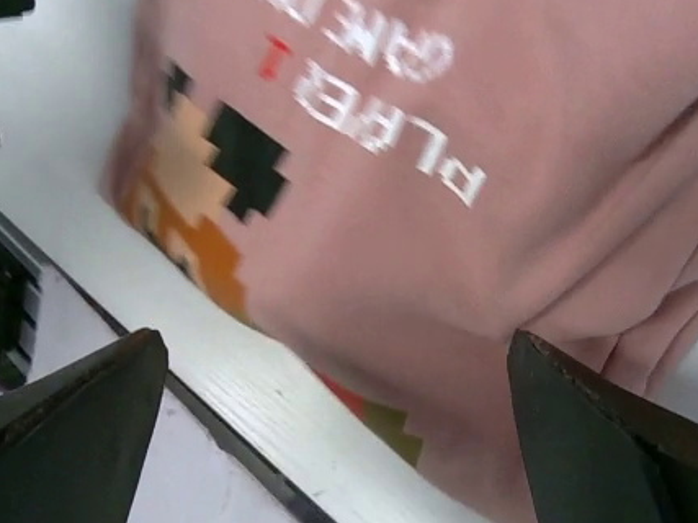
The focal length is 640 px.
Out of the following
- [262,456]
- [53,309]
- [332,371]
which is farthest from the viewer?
[53,309]

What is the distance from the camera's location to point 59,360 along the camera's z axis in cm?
38.5

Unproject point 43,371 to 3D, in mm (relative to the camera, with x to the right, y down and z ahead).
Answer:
(-191, 69, 401)

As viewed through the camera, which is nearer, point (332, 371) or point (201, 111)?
point (332, 371)

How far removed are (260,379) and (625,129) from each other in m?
0.193

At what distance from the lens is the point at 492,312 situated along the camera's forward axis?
0.570 ft

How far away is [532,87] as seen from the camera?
15.1 centimetres

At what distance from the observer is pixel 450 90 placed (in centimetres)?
16.1

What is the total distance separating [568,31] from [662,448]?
10.0 cm

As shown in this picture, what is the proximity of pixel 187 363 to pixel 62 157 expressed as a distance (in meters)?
0.135

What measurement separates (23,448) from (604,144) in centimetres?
13.0

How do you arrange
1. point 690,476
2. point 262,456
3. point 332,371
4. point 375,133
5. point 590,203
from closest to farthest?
1. point 690,476
2. point 590,203
3. point 375,133
4. point 332,371
5. point 262,456

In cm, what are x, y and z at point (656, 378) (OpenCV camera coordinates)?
(8.5, 3.2, 17.3)

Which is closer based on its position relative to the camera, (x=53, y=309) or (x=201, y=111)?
(x=201, y=111)

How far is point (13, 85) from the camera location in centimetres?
36.7

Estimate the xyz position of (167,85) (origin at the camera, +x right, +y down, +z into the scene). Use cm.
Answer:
(-6.6, -6.4, 23.7)

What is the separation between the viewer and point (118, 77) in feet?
1.013

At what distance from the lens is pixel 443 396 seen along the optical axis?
186 millimetres

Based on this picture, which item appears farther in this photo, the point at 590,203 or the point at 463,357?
the point at 463,357

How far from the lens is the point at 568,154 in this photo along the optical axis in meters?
0.152

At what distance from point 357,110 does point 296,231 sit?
0.041m

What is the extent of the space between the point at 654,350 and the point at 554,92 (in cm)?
7.5

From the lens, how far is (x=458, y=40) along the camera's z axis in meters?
0.159
